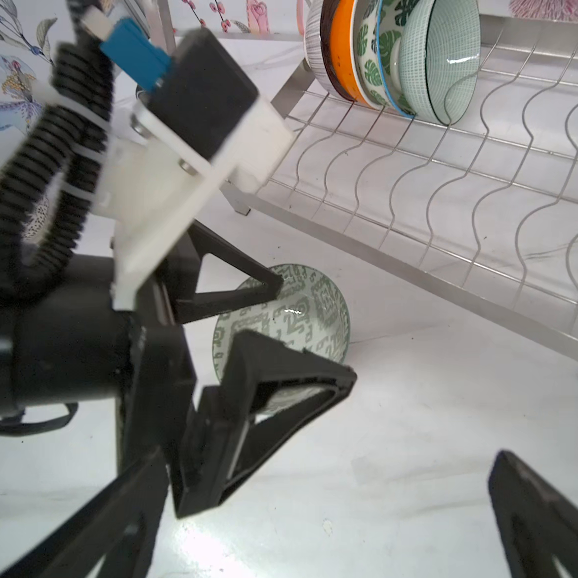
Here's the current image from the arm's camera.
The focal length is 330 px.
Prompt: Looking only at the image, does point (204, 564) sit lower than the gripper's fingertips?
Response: Yes.

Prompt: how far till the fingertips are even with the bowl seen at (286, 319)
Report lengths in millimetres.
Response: Looks like 206 mm.

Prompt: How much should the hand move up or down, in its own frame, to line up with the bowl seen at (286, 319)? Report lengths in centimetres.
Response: The TCP, moving up or down in gripper coordinates to center on the bowl seen at (286, 319), needs to go 8.6 cm down.

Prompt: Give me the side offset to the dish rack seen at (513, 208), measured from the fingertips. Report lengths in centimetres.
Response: Looks like 18.2 cm right.

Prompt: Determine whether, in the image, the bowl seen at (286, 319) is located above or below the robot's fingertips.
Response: In the image, the bowl seen at (286, 319) is above the robot's fingertips.

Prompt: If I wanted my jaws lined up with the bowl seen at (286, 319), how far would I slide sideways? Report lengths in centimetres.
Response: For the bowl seen at (286, 319): 3.4 cm left.

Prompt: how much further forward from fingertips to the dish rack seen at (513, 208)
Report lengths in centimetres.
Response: The dish rack seen at (513, 208) is 24.5 cm ahead.

